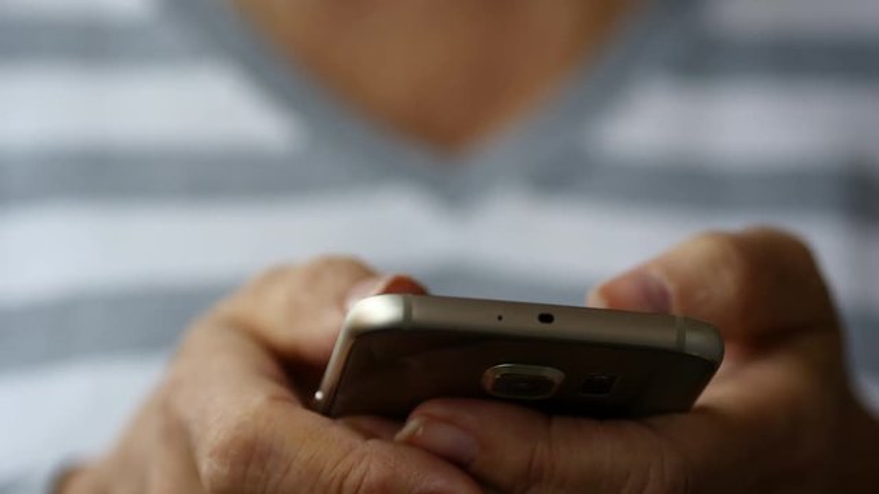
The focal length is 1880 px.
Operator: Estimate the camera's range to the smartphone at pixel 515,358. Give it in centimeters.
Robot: 35.0
